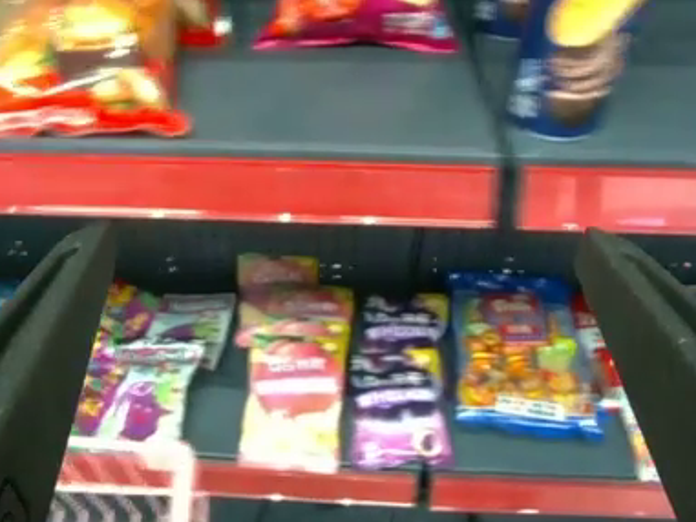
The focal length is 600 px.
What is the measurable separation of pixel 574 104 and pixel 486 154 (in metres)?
0.061

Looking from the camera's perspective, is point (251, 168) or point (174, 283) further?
point (174, 283)

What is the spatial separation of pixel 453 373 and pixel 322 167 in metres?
0.430

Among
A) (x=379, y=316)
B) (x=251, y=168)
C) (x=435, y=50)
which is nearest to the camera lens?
(x=251, y=168)

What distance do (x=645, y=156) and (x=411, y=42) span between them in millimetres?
209

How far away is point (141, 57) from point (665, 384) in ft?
1.236

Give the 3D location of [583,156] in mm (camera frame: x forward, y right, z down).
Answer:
(391, 147, -66)

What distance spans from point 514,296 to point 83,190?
577mm

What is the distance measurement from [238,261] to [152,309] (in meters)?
0.134

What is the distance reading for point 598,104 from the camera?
393mm

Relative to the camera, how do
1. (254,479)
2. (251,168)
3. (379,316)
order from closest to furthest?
(251,168) → (254,479) → (379,316)

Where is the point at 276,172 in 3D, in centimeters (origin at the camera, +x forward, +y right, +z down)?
(38.4, -4.7, -5.6)

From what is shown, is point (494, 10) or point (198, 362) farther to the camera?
point (198, 362)

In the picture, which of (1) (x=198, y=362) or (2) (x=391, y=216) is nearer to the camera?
(2) (x=391, y=216)

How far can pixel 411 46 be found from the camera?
505 mm

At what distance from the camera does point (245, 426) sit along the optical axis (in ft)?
2.259

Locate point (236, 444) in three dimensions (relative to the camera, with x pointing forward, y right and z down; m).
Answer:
(0.687, -0.132, 0.215)

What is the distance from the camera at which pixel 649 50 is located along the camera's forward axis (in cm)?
51.9

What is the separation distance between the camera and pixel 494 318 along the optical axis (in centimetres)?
77.7

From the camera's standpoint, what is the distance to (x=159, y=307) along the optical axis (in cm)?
80.7

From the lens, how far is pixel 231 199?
0.390 metres

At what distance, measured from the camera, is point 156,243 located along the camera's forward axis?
0.832 metres

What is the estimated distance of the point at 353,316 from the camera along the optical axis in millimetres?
802
